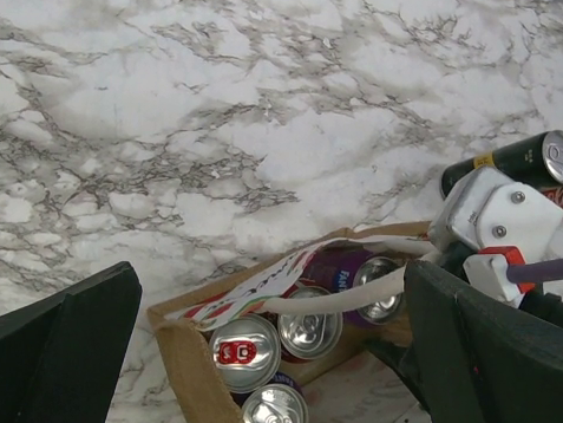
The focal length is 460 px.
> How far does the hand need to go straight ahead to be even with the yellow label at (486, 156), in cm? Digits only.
28.6
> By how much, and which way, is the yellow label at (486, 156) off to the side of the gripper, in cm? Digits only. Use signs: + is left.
-22.1
